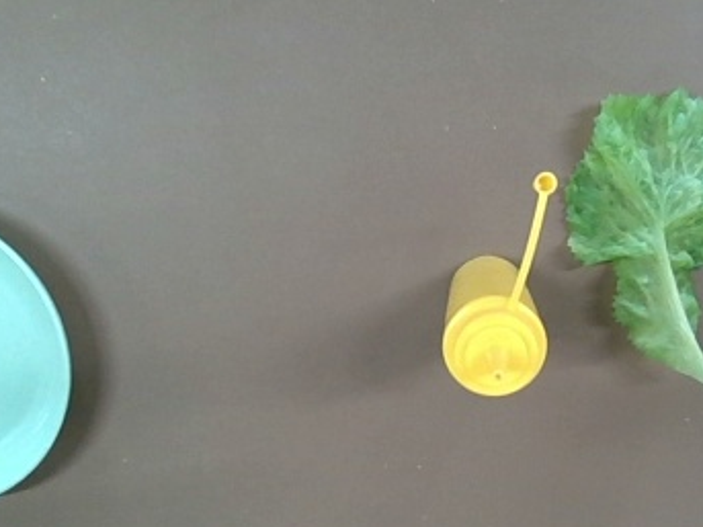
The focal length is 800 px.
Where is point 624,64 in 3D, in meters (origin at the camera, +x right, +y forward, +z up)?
(0.160, 0.461, 0.117)

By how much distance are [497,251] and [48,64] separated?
29.1 cm

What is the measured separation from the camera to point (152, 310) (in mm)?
522

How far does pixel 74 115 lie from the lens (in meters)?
0.51

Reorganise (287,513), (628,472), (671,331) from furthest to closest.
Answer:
(287,513) > (628,472) > (671,331)

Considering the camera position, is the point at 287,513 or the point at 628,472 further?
the point at 287,513

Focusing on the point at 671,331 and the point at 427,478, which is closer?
the point at 671,331

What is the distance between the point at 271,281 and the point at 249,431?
0.10 m

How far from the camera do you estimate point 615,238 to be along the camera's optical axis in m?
0.46

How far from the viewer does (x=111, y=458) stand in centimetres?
54.1

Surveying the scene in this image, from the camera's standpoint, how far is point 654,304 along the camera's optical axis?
1.475 ft

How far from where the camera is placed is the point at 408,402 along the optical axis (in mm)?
507

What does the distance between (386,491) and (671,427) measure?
192 millimetres

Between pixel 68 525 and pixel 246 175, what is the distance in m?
0.27

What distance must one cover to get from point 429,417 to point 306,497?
0.328ft

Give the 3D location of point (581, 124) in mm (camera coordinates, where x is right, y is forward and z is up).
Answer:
(137, 469, 83)

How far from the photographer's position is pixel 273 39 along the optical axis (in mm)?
487

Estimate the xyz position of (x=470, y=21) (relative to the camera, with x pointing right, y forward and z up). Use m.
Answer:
(0.070, 0.470, 0.141)

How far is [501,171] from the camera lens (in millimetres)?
479

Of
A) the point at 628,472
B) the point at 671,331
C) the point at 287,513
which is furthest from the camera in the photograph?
the point at 287,513

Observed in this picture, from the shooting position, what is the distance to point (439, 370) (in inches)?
19.77

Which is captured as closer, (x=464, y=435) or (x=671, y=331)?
(x=671, y=331)

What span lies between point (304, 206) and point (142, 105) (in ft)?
0.37
